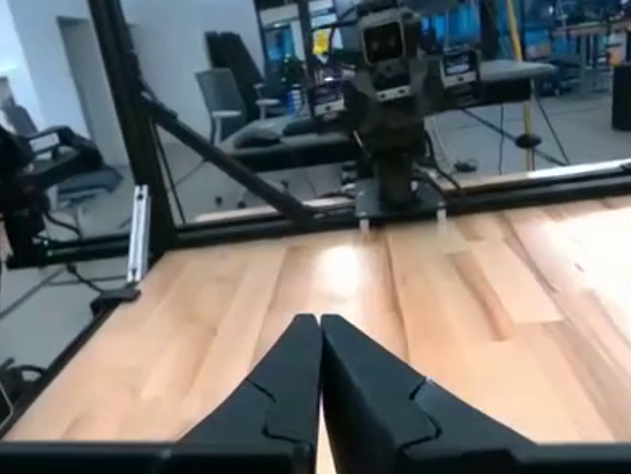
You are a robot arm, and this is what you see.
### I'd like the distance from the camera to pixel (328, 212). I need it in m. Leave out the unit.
0.789

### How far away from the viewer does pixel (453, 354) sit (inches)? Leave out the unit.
16.9

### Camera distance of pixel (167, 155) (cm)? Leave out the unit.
81.5

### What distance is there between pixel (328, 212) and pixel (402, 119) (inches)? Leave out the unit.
9.4

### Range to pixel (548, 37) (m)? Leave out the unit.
4.661

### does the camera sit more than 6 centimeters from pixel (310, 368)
yes

